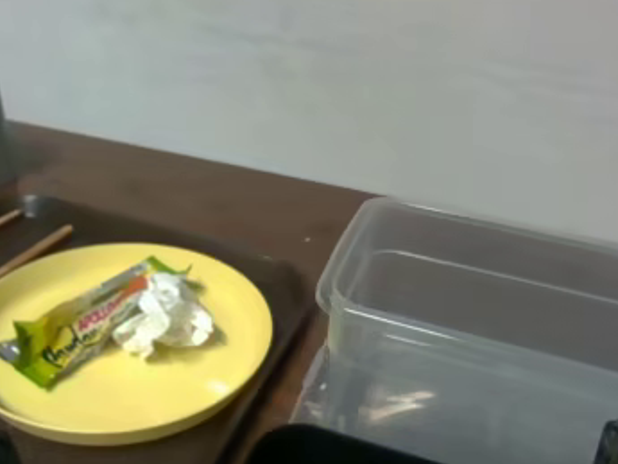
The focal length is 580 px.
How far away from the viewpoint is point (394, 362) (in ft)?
0.845

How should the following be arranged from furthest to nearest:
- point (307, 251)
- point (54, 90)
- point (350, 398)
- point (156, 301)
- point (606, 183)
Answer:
point (54, 90) > point (606, 183) > point (307, 251) > point (156, 301) > point (350, 398)

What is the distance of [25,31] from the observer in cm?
65.9

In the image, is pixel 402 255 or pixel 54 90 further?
pixel 54 90

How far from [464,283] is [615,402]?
0.138 m

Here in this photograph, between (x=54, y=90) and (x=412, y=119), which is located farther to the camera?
(x=54, y=90)

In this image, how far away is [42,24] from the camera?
650mm

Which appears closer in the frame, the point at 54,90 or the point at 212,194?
the point at 212,194

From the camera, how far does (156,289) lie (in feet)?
1.158

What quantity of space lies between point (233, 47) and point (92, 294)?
332 millimetres

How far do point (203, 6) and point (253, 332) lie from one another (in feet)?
1.228

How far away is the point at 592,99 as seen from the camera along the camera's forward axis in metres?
0.539

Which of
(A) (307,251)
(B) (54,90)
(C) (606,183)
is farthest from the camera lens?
(B) (54,90)

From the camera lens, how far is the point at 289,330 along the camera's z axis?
39.3 centimetres

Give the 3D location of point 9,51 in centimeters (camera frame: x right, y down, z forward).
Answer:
(-34.7, -20.9, 67.4)

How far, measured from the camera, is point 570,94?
0.542m

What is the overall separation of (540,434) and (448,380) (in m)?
0.048

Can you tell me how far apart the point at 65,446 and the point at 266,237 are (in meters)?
0.265

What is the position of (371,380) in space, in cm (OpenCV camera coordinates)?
(2.9, 6.9, 26.7)

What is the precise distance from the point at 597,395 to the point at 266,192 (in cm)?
41.3

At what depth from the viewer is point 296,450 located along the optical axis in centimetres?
27.0

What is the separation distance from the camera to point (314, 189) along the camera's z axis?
2.049 feet

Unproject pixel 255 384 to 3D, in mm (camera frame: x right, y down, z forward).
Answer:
(-32, 92, 344)
